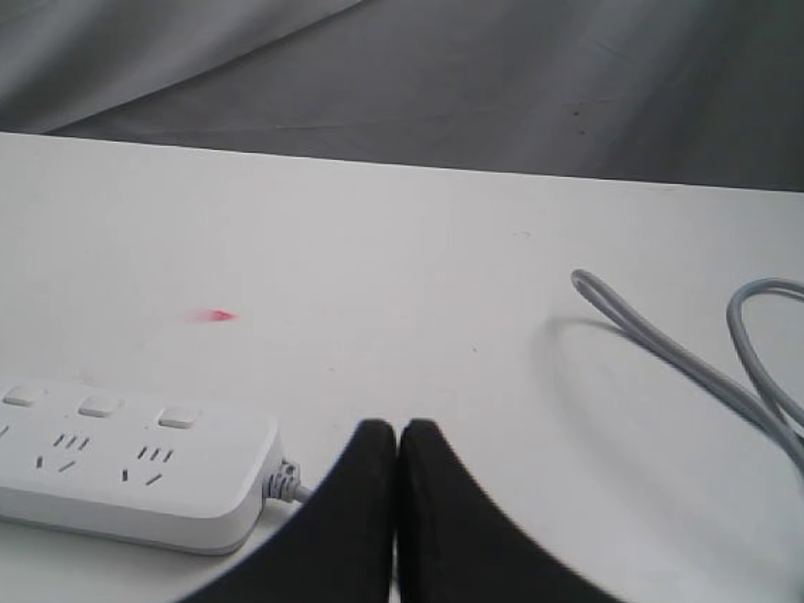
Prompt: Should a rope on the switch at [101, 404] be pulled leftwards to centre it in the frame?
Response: no

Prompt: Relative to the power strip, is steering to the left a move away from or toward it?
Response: toward

